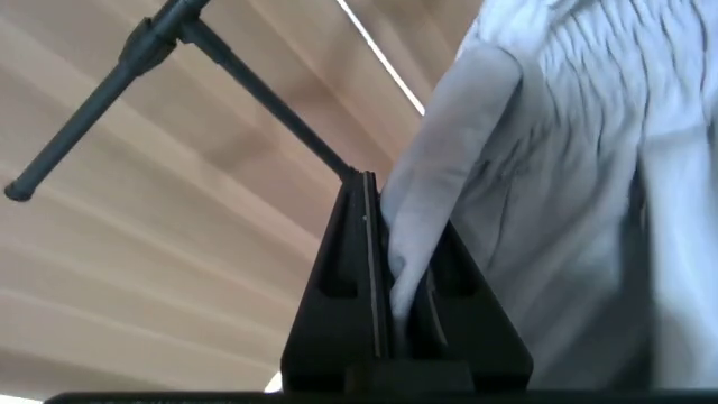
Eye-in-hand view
how far away is the point at [108, 201] from the camera in this shot
(in m) Leave out the unit.
Answer: 0.704
how far away is the point at [233, 141] from the camera in this shot
(in m) Leave out the unit.
Answer: 0.674
how far away is the point at [279, 279] from the camera in this shot
(in m) Leave out the unit.
Answer: 0.968
how far away is the point at [245, 254] from the camera in this shot
(in m) Leave out the unit.
Answer: 0.876
how far away is the point at [249, 111] from the camera in this shot
(in m) Leave out the unit.
Answer: 0.640
